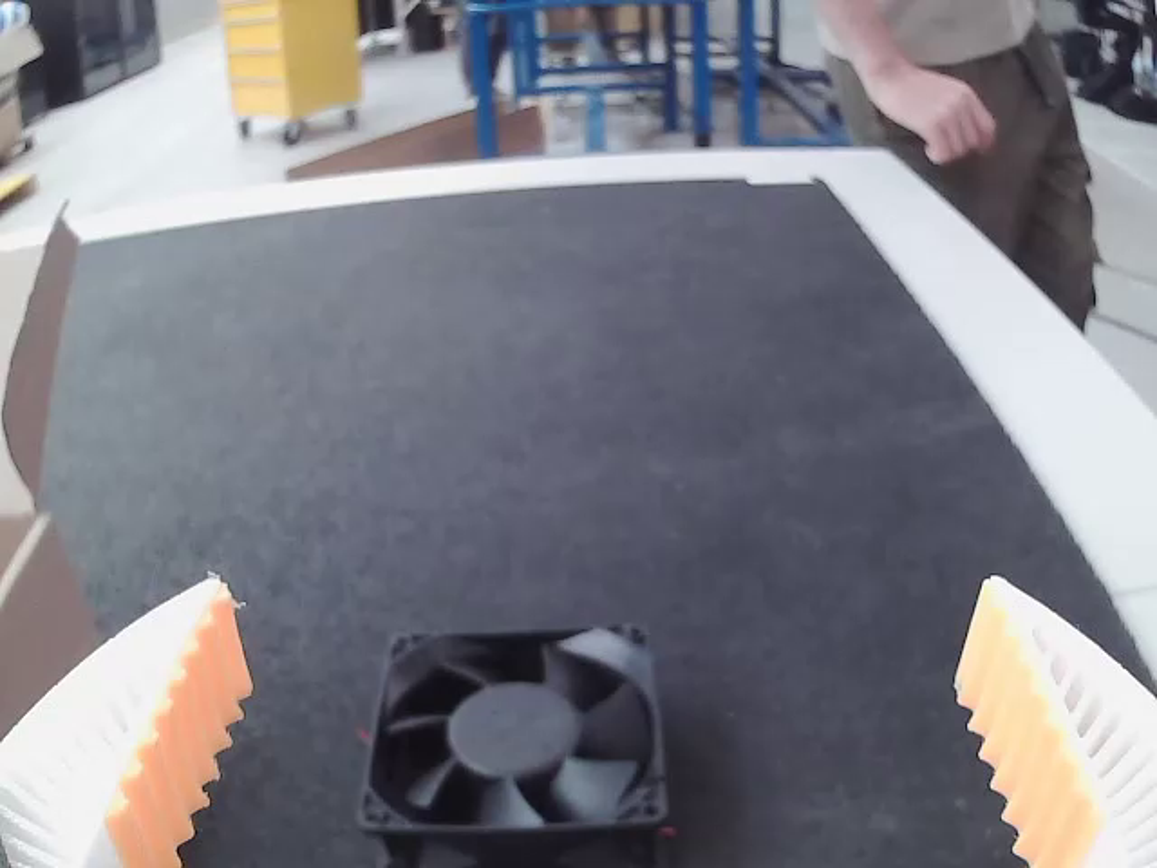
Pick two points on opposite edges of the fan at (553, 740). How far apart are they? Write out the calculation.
Actual size: about 9.1 cm
Edges: (371, 749), (658, 735)
Apparent size = sqrt((658 - 371)^2 + (749 - 735)^2) = 287 px
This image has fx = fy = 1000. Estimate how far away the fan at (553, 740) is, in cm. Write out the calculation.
Distance from the camera = focal length * actual size / apparent size = 1000 * 9.1 / 287 = 31.7 cm
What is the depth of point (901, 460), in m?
0.49
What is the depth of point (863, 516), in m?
0.45
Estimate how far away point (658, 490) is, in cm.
48.0
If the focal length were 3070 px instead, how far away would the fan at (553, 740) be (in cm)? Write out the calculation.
Distance from the camera = focal length * actual size / apparent size = 3070 * 9.1 / 287 = 97.3 cm
